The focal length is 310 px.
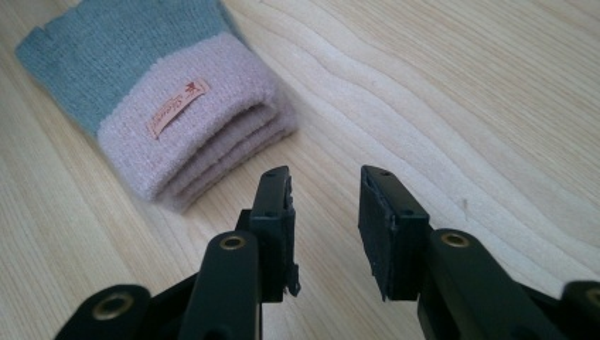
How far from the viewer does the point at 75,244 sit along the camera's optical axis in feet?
0.507

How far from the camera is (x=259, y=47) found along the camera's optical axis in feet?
0.589

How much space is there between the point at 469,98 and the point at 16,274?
244 mm

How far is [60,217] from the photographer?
0.160 m

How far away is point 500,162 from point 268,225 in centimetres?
12.4

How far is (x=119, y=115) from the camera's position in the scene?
0.476 feet

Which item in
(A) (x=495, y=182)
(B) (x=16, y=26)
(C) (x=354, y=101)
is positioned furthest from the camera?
(B) (x=16, y=26)

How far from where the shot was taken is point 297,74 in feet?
0.560

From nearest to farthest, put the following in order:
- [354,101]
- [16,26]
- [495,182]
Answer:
[495,182], [354,101], [16,26]

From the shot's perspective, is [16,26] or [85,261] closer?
[85,261]

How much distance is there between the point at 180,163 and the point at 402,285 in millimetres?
103

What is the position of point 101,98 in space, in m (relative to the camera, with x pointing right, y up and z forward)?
(-0.115, 0.042, 0.177)

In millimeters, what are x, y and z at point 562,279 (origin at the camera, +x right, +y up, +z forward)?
(108, -45, 125)

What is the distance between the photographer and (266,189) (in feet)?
0.287

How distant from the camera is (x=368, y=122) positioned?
0.157 metres

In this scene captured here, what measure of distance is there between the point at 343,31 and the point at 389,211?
0.441 ft

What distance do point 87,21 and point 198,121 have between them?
129 mm

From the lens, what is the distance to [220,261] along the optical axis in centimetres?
6.3

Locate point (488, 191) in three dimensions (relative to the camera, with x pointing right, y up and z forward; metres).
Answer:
(0.087, -0.010, 0.139)

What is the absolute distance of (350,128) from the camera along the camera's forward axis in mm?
157

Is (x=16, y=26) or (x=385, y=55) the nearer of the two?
(x=385, y=55)

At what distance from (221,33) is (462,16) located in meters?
0.133

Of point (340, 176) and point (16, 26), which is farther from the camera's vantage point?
point (16, 26)
